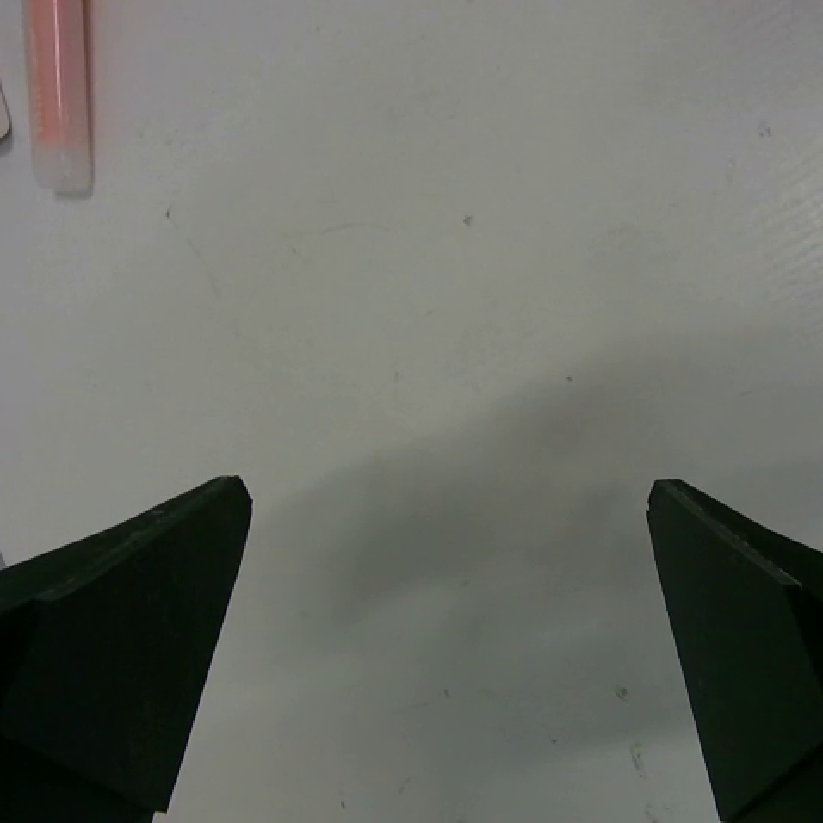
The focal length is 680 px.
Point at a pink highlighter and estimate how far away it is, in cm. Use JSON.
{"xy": [61, 155], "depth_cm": 25.7}
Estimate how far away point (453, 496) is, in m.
0.220
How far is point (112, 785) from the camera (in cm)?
9.5
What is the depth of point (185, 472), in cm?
26.7
